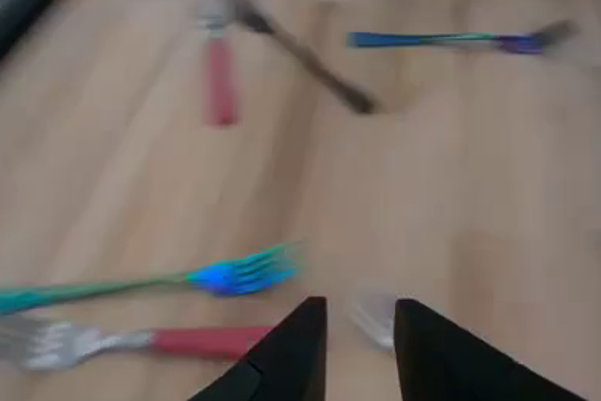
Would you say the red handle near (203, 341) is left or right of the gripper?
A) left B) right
A) left
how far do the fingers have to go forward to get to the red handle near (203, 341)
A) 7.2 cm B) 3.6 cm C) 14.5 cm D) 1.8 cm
C) 14.5 cm
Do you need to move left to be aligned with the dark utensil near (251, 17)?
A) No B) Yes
B) Yes
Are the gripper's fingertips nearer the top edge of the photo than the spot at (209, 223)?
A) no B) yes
A) no
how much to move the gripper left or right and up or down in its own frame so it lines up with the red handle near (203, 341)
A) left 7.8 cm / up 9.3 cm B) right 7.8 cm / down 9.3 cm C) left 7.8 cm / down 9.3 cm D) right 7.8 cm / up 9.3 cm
C) left 7.8 cm / down 9.3 cm
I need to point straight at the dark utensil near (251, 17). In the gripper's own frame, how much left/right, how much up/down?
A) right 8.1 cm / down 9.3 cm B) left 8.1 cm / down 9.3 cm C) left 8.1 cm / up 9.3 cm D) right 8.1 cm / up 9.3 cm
C) left 8.1 cm / up 9.3 cm
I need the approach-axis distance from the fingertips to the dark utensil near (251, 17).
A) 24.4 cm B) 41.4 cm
B) 41.4 cm
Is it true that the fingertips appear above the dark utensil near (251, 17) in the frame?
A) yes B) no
B) no
